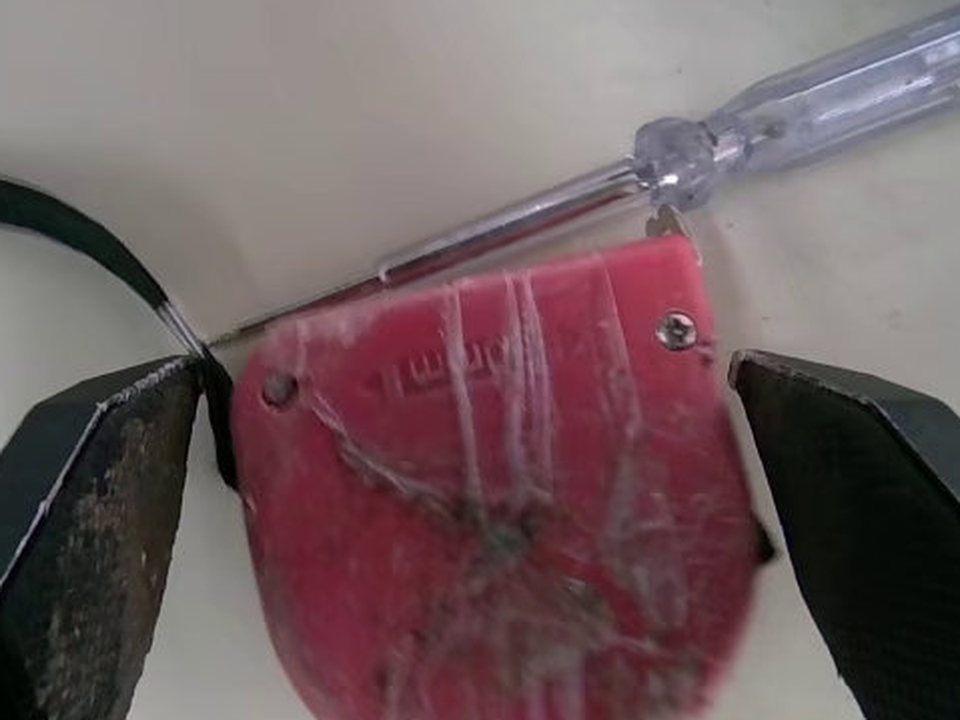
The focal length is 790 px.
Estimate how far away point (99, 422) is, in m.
0.071
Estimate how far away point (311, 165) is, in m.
0.107
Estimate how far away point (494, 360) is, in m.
0.089
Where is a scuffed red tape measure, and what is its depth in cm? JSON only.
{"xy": [502, 518], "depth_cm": 8.3}
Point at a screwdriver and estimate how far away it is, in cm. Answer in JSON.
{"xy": [840, 101], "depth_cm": 10.3}
